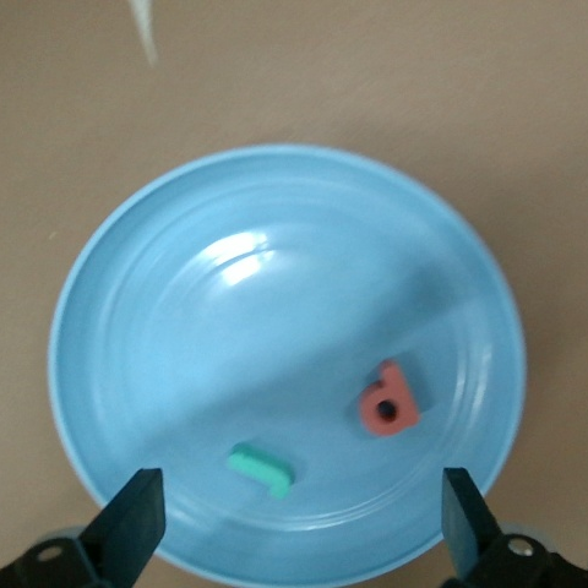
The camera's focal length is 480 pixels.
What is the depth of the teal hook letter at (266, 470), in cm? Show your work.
Physical span ≈ 3.3 cm
Opposite edges: (233, 449), (291, 487)
Span in the image = √((291 − 233)² + (487 − 449)²) = 69 px
Depth = focal length × physical span / span in the image = 480 × 3.3 / 69 = 23.0 cm
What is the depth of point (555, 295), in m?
0.218
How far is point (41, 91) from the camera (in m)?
0.196
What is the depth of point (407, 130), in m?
0.203
